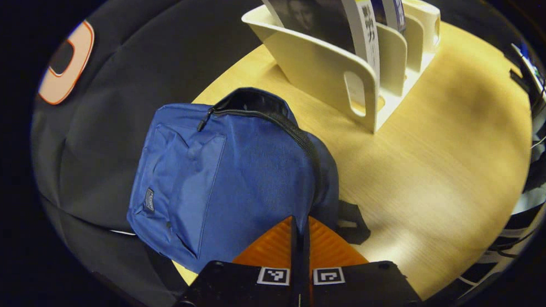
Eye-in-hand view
**0.5 metres — is the blue schoolbag seen at column 217, row 178 closer than that to the camera? Return a boolean.**
true

**Order the white bookshelf seen at column 338, row 73 and the spot at column 350, row 154 by distance to the camera: which is closest?**
the white bookshelf seen at column 338, row 73

**Work out how far the light wooden table seen at column 438, row 167 is from the camera's viewpoint.**
about 0.148 metres

**Tell me the distance from the camera to the spot at column 396, row 160.**
about 0.180 metres

**Length of the straight line joining the spot at column 376, row 81 and the light wooden table seen at column 438, row 167?**
about 0.151 metres

**Let me know whether the grey book seen at column 322, row 15 is farther from the camera than 0.05 metres. Return a boolean.**
true

